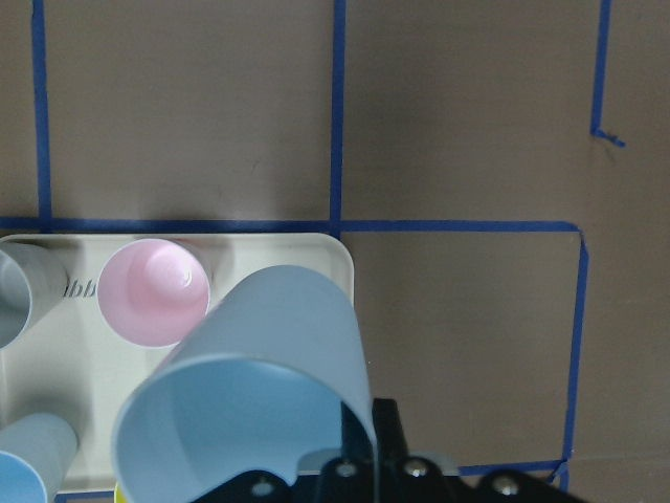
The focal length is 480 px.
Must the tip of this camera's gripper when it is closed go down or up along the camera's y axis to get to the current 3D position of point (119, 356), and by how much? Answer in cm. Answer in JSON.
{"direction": "down", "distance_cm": 3.2}

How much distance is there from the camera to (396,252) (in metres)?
0.450

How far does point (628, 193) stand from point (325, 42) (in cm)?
33.6

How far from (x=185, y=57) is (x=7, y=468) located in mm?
351

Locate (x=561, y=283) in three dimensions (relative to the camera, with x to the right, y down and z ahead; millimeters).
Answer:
(223, 32, 485)

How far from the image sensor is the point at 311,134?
1.400 ft

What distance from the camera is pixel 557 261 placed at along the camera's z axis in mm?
482

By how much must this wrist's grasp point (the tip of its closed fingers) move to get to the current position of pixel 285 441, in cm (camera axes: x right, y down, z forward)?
(-3.2, 1.4, 2.3)

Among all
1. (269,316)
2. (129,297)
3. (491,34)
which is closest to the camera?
(269,316)

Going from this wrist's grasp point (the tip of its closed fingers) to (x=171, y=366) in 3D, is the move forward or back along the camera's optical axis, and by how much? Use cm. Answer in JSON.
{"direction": "back", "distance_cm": 2.5}

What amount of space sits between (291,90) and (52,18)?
19.5 centimetres

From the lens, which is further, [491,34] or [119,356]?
[491,34]

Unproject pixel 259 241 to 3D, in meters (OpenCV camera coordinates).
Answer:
(-0.071, -0.008, 0.427)

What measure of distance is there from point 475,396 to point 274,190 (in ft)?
0.920

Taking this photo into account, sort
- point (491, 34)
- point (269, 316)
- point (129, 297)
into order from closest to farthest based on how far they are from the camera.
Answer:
1. point (269, 316)
2. point (129, 297)
3. point (491, 34)

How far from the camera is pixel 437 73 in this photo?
0.441 meters

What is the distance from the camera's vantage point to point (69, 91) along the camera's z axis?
0.389 m

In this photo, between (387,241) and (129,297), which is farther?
(387,241)

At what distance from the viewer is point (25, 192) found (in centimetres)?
39.1

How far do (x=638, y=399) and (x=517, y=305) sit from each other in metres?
0.181

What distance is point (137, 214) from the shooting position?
16.03 inches

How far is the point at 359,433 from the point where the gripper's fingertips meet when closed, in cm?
3.0

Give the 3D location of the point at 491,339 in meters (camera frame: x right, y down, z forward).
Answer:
(0.150, 0.087, 0.477)

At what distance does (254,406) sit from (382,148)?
0.299m

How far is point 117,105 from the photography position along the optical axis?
1.301 ft

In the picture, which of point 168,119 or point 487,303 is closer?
point 168,119

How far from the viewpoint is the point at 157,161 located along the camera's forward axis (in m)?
0.406
